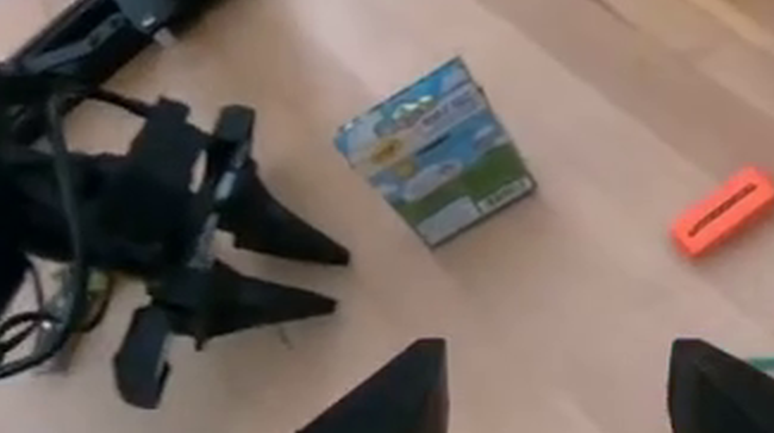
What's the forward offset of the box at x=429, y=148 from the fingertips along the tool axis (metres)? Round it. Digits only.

0.29

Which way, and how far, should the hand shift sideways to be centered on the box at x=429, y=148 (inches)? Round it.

2 left

